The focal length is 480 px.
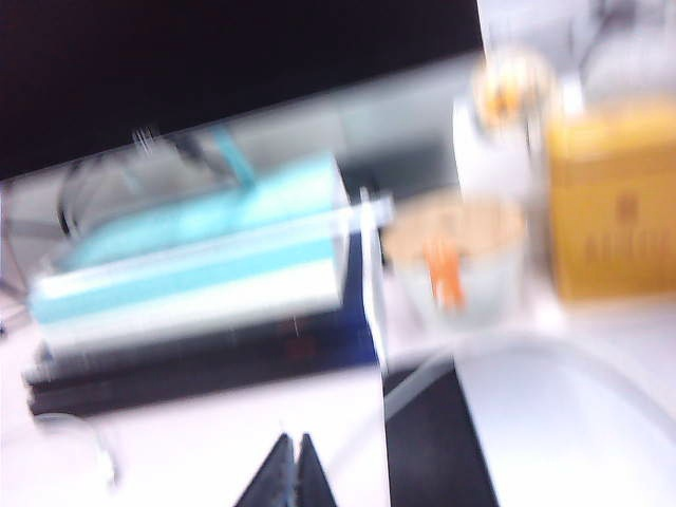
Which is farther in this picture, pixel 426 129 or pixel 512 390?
pixel 426 129

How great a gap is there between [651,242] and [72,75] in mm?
427

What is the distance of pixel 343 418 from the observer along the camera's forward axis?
324 millimetres

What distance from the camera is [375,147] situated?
56.2 centimetres

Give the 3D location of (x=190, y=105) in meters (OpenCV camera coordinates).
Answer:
(-0.117, -0.112, 0.369)

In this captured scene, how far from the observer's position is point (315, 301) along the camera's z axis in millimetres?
367

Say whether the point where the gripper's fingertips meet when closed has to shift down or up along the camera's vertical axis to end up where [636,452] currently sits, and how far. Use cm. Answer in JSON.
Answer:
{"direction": "down", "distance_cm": 5.9}

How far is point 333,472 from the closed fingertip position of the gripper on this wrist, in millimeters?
218

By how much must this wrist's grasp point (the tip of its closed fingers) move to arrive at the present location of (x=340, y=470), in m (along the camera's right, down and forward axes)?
(0.007, 0.095, 0.196)

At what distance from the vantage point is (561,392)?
271mm

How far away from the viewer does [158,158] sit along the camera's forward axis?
1.695 ft

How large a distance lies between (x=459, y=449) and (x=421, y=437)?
0.96 inches

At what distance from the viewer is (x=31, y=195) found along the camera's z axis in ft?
1.951

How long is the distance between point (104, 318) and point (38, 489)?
0.421 ft

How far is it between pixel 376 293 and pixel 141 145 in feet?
0.730

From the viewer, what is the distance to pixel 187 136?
0.383m

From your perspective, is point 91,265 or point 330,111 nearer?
point 91,265

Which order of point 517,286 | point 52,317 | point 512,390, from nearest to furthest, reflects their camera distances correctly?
point 512,390 < point 517,286 < point 52,317

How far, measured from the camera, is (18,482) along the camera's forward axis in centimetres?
35.4

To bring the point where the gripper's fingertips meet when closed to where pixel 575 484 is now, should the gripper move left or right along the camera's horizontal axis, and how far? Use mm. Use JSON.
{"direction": "right", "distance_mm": 117}

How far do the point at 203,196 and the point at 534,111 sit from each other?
322 millimetres

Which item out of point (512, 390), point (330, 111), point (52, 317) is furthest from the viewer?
point (330, 111)

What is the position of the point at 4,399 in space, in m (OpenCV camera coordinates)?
(-0.321, 0.140, 0.455)

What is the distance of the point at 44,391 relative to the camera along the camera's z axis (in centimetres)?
39.3

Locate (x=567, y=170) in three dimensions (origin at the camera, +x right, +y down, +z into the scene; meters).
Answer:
(0.143, -0.052, 0.308)

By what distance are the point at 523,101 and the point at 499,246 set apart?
0.118 meters

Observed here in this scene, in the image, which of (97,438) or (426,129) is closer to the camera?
(97,438)
